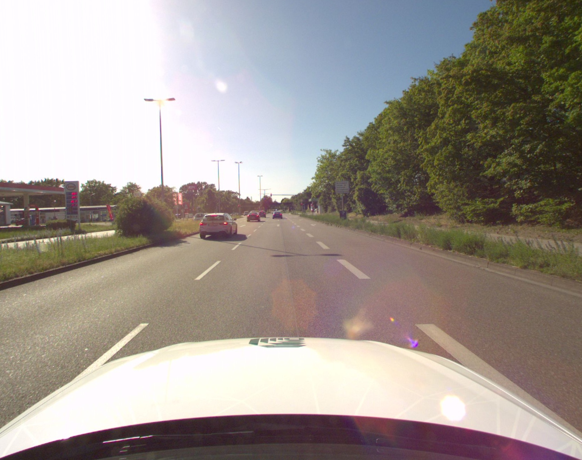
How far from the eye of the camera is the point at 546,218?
532 inches

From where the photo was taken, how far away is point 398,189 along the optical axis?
29056 mm

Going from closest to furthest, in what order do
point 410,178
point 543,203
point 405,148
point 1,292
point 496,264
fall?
point 1,292
point 496,264
point 543,203
point 410,178
point 405,148

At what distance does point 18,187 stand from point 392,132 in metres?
47.7

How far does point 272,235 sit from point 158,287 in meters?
14.4

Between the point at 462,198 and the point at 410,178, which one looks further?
the point at 410,178

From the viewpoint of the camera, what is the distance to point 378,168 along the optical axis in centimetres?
2858

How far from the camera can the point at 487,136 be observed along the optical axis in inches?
583

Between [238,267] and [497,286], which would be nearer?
[497,286]

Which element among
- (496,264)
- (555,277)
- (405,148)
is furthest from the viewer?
(405,148)

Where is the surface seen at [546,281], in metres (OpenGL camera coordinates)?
(5.04, -0.98, -7.08)

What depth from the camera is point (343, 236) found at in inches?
749

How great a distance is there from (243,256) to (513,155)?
1164 centimetres

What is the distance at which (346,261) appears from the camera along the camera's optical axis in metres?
10.0

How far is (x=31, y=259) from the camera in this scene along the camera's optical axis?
847cm

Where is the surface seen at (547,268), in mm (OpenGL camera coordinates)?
(5241, -749, -7326)

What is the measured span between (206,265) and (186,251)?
3635mm

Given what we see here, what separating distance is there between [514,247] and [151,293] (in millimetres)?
7961

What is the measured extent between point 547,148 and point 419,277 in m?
9.14

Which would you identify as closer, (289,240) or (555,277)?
(555,277)

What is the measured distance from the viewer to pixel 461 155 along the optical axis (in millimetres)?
18925

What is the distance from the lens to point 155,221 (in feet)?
59.5

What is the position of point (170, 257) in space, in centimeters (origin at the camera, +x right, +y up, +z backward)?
(-406, -88, -1116)
